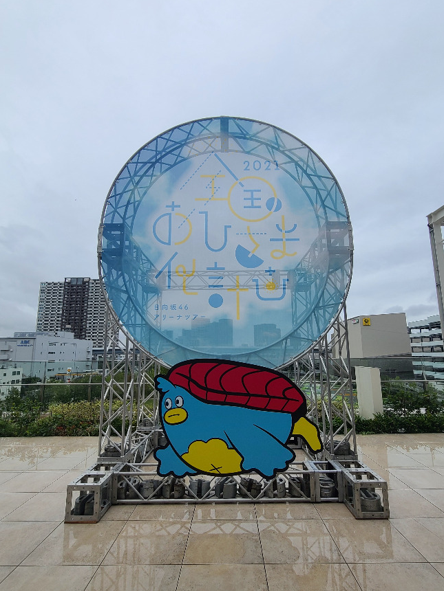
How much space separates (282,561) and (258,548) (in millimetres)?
402

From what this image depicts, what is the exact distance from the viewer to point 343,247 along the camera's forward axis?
569cm

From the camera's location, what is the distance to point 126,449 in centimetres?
714

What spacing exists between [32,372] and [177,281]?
10.9 m

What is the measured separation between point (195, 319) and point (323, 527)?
3.52m

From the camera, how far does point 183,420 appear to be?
16.5ft

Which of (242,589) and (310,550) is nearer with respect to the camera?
(242,589)

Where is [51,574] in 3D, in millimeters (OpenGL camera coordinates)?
(-1939, -3194, -4009)

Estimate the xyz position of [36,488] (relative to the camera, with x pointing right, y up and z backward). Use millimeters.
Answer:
(-3544, -3698, -6767)

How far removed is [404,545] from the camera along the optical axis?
4.51 m

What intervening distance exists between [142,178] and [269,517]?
574cm

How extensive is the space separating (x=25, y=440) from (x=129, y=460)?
222 inches

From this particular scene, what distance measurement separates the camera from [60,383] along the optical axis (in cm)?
1321

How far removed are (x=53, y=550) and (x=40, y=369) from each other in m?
9.96

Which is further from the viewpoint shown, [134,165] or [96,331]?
[96,331]

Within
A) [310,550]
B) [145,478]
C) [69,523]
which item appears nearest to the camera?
[310,550]

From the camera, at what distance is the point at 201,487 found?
19.6 feet

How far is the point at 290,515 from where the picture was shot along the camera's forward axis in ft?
17.8

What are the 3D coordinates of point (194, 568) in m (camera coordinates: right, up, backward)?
(-0.32, -3.20, -4.10)

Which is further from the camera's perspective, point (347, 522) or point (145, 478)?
point (145, 478)

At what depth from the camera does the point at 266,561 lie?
4.22 metres

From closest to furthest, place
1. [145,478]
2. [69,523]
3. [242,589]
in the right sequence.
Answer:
[242,589] → [69,523] → [145,478]

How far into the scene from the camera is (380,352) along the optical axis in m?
16.7
